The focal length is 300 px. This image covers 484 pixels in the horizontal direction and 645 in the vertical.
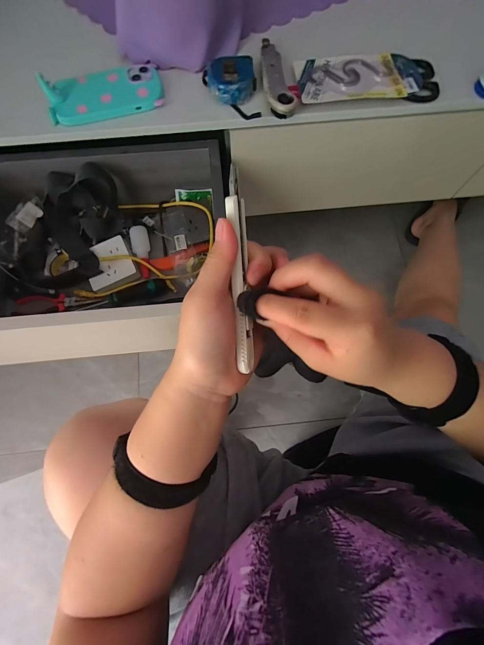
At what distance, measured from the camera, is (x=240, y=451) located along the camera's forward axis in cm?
34.7

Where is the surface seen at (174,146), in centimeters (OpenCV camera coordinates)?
(-11.6, -30.6, 51.8)

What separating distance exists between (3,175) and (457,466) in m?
0.814

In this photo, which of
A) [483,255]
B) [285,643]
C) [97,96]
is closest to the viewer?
[285,643]

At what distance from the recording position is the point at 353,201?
846mm

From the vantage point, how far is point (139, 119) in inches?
18.84

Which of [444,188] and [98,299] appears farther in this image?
[444,188]

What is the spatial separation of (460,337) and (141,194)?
25.90 inches

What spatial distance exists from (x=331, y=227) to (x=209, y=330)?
801 mm

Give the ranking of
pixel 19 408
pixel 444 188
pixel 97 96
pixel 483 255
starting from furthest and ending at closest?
pixel 483 255
pixel 19 408
pixel 444 188
pixel 97 96

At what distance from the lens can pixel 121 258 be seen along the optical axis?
0.566 m

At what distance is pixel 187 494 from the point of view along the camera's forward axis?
0.751ft

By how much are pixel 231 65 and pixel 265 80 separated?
0.052m

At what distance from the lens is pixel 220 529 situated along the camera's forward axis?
0.995 ft

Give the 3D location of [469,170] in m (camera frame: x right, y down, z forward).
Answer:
(0.485, -0.324, 0.637)

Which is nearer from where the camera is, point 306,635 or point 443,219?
point 306,635

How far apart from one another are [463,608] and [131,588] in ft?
0.687

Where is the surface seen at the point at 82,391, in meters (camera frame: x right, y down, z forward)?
(-0.415, 0.179, 0.775)

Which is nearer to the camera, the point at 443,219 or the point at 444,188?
the point at 444,188

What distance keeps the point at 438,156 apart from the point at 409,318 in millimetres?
386

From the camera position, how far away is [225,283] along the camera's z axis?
194 millimetres

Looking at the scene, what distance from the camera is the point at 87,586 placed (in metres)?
0.219

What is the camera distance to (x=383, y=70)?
0.445 metres
